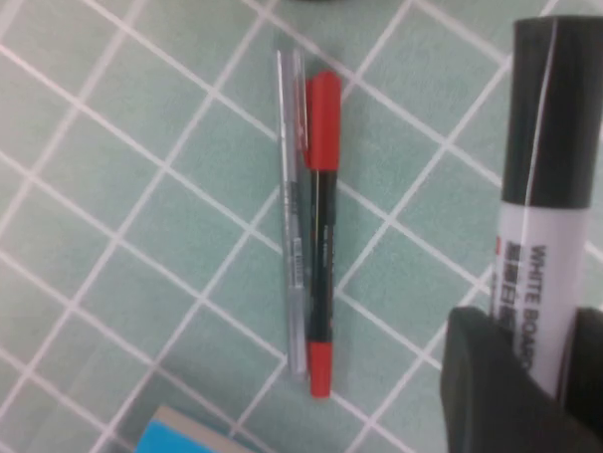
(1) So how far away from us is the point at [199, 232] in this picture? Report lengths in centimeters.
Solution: It's 27.4 cm away.
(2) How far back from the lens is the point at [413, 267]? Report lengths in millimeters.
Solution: Depth: 272 mm.
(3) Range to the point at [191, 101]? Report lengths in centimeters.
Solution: It's 26.3 cm away.
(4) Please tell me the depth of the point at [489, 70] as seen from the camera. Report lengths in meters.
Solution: I'd say 0.262 m.
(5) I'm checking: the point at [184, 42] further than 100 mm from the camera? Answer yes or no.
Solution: Yes
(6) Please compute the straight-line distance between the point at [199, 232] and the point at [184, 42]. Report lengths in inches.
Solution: Roughly 3.3 in in a straight line.
